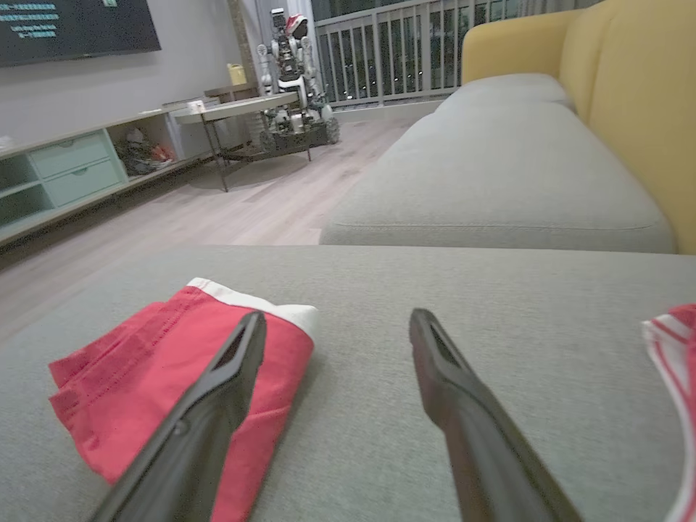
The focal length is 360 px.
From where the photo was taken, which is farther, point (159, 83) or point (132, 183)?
point (159, 83)

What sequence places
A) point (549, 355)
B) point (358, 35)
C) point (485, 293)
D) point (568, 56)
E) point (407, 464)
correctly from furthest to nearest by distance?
point (358, 35) → point (568, 56) → point (485, 293) → point (549, 355) → point (407, 464)

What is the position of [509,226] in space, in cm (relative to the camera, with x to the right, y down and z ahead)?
(24.8, -5.2, 56.5)

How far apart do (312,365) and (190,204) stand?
6.993 feet

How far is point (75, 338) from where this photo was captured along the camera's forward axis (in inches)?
14.51

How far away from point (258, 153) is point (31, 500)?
293.3 centimetres

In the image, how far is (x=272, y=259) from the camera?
0.48 metres

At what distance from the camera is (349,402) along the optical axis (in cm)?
23.8

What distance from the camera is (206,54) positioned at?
10.252ft

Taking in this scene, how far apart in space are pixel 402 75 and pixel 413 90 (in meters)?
0.20

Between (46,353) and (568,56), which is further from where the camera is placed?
(568,56)

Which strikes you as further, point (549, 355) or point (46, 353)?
point (46, 353)

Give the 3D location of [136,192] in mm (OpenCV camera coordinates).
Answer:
(-1567, -509, 2608)

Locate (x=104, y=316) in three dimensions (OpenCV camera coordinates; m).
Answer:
(-0.289, 0.065, 0.403)

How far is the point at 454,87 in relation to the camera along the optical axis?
3.78 meters

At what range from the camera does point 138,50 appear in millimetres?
2528

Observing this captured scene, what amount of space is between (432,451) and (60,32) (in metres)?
2.94

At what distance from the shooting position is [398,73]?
3.92m

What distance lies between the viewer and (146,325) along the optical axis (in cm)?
26.6

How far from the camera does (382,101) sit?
4108 millimetres

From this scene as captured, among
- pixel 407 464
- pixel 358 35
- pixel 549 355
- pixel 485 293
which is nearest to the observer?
pixel 407 464

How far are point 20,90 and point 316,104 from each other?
6.530 feet

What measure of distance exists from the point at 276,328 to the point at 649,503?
0.22m
